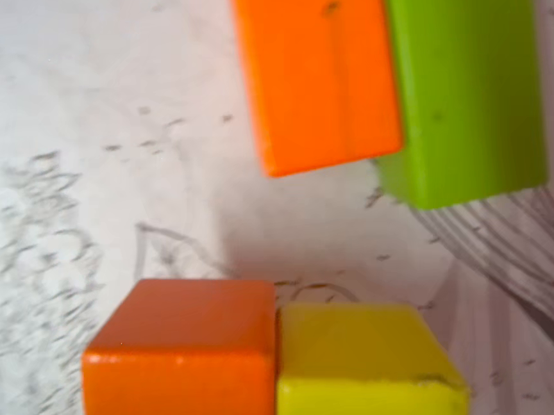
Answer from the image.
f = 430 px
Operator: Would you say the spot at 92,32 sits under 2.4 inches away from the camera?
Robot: nope
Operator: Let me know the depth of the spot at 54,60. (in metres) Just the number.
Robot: 0.110
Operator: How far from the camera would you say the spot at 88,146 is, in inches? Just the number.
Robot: 4.5
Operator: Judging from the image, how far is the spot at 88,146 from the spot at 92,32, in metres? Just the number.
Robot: 0.027
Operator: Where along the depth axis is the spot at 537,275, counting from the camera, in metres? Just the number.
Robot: 0.131
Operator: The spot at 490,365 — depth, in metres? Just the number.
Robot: 0.134
